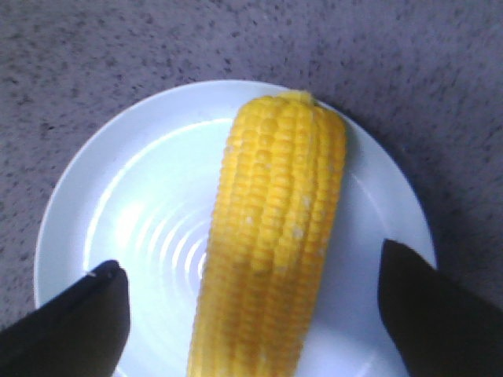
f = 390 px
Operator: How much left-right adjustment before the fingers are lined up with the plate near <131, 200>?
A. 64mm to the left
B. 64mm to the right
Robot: A
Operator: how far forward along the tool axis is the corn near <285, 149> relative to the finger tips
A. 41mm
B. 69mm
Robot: A
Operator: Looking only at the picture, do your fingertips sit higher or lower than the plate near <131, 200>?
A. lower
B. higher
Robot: A
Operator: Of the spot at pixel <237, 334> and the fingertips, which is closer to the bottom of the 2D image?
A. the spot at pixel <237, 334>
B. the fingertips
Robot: A
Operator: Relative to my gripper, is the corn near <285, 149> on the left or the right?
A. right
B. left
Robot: A
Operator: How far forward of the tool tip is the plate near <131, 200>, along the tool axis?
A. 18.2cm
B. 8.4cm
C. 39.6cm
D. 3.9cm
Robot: B
